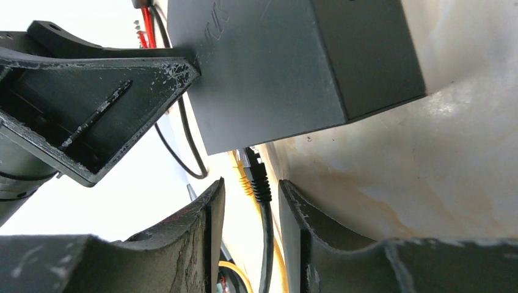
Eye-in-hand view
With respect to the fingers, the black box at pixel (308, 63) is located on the right.
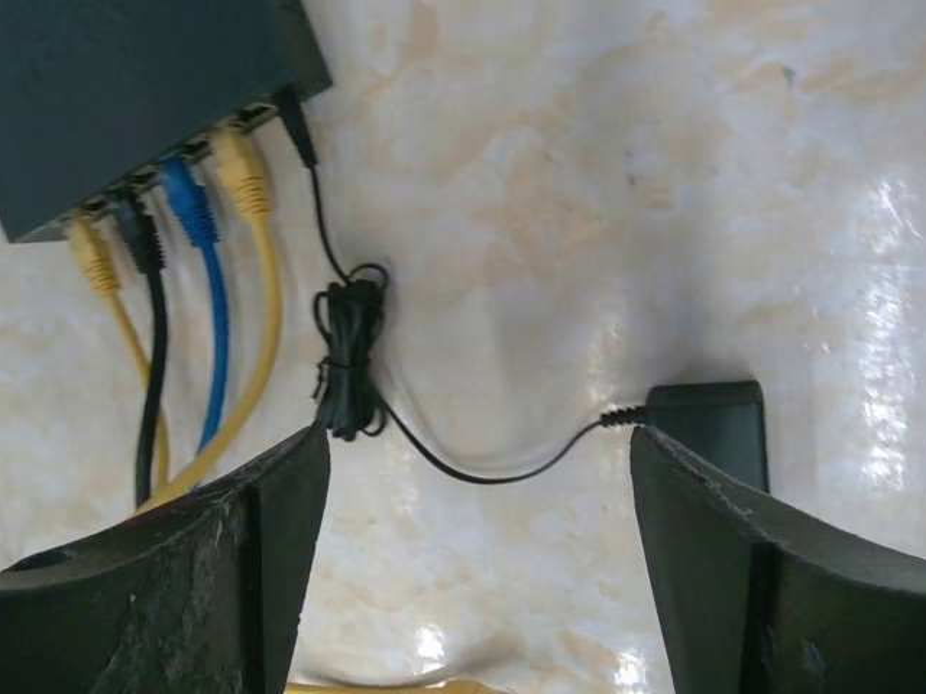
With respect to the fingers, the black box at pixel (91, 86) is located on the left.
